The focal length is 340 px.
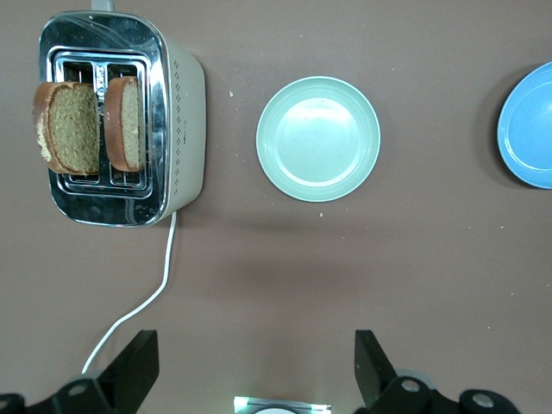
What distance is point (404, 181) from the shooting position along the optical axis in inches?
22.23

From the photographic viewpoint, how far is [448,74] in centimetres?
52.5

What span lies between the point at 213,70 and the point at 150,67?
0.606ft

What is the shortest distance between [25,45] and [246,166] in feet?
1.367

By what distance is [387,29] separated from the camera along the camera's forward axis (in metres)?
0.516

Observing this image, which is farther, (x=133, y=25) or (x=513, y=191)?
(x=513, y=191)

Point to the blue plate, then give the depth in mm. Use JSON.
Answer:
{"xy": [530, 129], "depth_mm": 528}

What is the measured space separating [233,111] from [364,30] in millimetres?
242

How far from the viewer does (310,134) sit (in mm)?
551

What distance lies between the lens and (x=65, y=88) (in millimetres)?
363

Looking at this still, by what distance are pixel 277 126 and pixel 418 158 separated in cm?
24.1

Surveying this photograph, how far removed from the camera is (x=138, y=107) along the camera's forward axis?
0.380 metres

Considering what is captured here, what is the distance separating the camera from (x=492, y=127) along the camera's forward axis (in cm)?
53.8

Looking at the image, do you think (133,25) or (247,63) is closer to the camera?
(133,25)

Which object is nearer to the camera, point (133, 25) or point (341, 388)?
point (133, 25)

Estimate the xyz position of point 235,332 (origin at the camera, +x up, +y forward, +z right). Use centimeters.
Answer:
(-23.5, 64.3, -8.4)

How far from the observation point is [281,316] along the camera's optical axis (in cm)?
63.1

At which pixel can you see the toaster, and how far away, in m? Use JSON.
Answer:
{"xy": [183, 129], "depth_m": 0.441}

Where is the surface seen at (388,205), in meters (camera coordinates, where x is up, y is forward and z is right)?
(0.009, 0.575, 0.189)
